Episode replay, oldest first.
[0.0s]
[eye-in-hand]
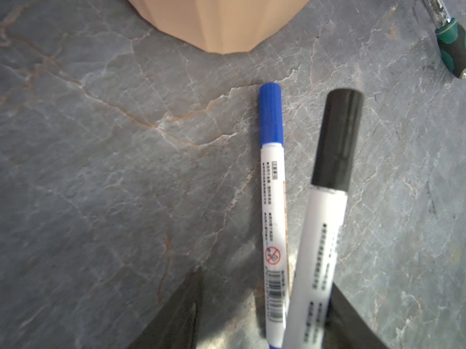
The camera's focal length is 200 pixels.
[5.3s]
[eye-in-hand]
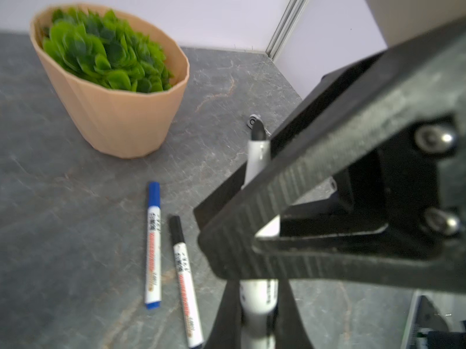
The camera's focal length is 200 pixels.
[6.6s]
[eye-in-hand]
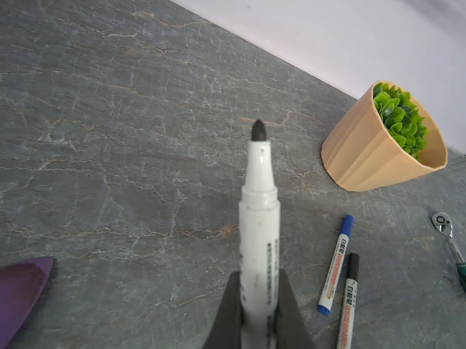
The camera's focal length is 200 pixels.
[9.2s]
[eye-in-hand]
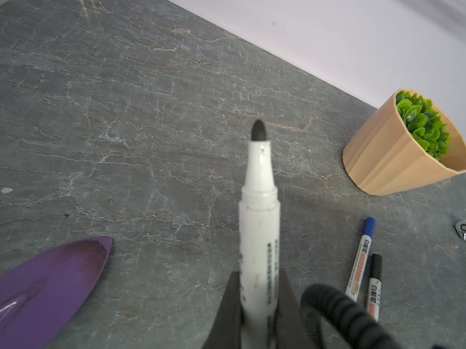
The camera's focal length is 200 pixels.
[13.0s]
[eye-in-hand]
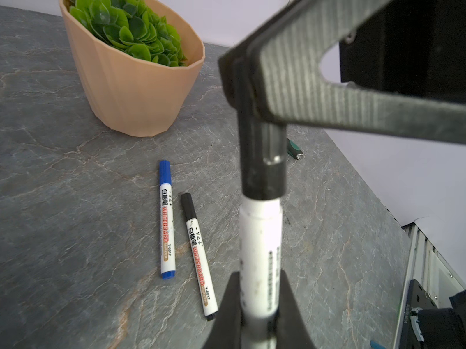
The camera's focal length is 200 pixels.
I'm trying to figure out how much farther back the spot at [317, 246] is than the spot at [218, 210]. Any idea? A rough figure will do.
4 cm behind.

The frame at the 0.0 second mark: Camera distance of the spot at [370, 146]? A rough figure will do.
About 15 cm from the camera.

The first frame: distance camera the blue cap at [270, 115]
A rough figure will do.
Roughly 11 cm from the viewpoint.

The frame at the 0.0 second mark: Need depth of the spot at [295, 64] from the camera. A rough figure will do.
Approximately 13 cm.

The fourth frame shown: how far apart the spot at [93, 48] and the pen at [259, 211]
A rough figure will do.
Close to 38 cm.

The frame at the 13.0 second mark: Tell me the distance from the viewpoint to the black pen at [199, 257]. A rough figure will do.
Somewhere near 23 cm.

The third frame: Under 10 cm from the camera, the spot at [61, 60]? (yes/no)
no

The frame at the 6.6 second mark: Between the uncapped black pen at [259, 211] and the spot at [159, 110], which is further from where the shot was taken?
The spot at [159, 110].

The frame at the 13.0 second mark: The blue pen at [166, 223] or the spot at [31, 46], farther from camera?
I'd go with the spot at [31, 46].

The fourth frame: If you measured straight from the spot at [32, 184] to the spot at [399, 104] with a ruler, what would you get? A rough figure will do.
Somewhere around 45 cm.

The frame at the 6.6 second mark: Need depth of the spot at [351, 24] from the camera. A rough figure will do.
Somewhere near 36 cm.

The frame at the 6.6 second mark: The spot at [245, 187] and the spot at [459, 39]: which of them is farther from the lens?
The spot at [459, 39] sits farther back.

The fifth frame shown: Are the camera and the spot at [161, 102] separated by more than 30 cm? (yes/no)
no

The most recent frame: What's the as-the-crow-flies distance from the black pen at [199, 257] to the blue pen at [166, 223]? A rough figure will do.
I get 5 cm.

